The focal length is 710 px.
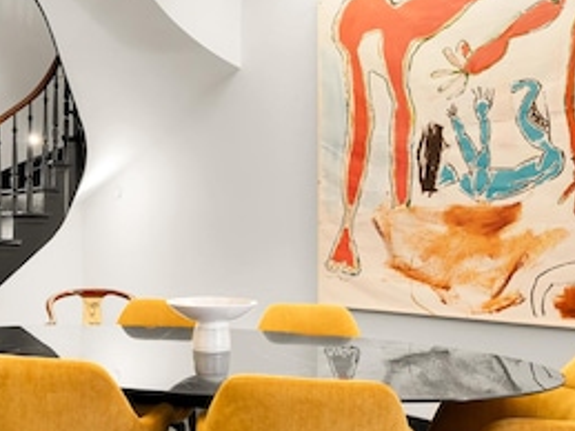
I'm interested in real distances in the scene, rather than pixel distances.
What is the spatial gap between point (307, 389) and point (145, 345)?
118cm

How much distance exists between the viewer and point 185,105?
5.07 m

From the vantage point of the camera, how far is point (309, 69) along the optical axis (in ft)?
14.6

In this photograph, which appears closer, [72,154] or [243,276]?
[243,276]

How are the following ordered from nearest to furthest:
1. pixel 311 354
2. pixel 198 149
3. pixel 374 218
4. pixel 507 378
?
pixel 507 378
pixel 311 354
pixel 374 218
pixel 198 149

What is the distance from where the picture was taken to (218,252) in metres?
4.87

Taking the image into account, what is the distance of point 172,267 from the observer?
513 centimetres

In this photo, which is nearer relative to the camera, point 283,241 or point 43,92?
point 283,241

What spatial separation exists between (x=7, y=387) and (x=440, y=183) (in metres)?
2.73

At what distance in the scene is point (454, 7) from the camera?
155 inches

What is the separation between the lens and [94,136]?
5353 millimetres

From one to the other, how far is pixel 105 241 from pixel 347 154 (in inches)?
90.8

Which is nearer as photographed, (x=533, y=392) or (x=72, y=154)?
(x=533, y=392)

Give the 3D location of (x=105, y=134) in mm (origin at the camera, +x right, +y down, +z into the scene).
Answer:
(-1404, -628, 5336)

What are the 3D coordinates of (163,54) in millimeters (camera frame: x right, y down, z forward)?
(-860, -1092, 4827)

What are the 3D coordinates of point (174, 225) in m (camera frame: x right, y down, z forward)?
(-0.84, 0.07, 5.14)

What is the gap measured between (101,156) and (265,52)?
5.31 feet

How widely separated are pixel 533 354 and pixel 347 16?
2059 mm

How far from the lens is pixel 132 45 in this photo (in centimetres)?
483

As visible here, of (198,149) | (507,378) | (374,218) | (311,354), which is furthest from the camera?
(198,149)

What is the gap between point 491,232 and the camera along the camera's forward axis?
3782 millimetres

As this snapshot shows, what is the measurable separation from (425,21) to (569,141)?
0.98m

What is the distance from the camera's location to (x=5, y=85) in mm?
5958
